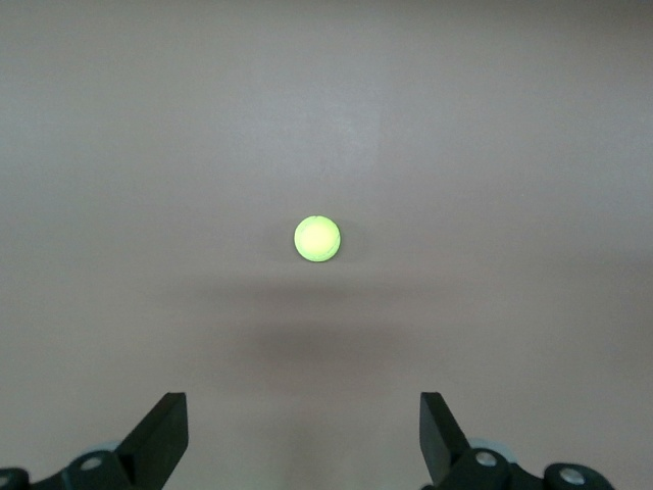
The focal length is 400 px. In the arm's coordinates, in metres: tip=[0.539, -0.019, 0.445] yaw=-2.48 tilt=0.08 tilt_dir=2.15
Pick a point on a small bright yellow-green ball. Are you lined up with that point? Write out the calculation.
Small bright yellow-green ball: pixel (316, 238)
Going straight down, the gripper lands at: (324, 245)
Error right in the image ≈ -0.010 m
Error up in the image ≈ 0.012 m
Image right, in the arm's axes = (cos(yaw), sin(yaw)) = (cos(-2.48), sin(-2.48)) = (-0.789, -0.614)
Image up, in the arm's axes = (-sin(yaw), cos(yaw)) = (0.614, -0.789)
Move = error right × image right + error up × image up = -0.010 × (-0.789, -0.614) + 0.012 × (0.614, -0.789) = (0.015, -0.003) m
Goal = tip + move = (0.539, -0.019) + (0.015, -0.003) = (0.554, -0.022) m
Length of the move = √(0.015² + (-0.003)²) = 0.015 m
Lined up (within 0.02 m)? 0.015 < 0.02, so yes
